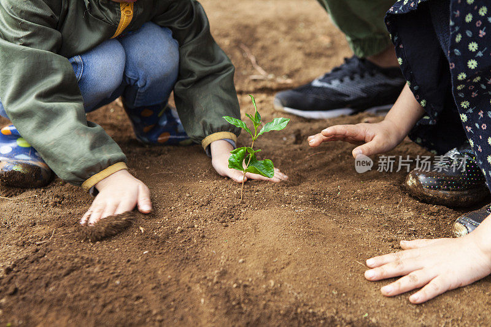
i need the depth for the blue patterned boot at 158,125
(in inches) Tell me briefly.

Estimated at 46.1 in.

Please tell me the depth of the black sneaker at 345,91 as seen from the camera. (in inches) Tell me briefly.

51.7 in or so.

At what distance from the camera does the surface at 223,210 appear, in inches? Tell me briefly.

Close to 36.4 in.

Work out which of the surface at 334,241 and the surface at 156,0 is closer to the camera. Answer in a sentence.

The surface at 334,241 sits closer.

What distance is the jacket sleeve cuff at 103,175 from the camera at, in inches? Answer in a sentence.

It's about 35.8 in away.

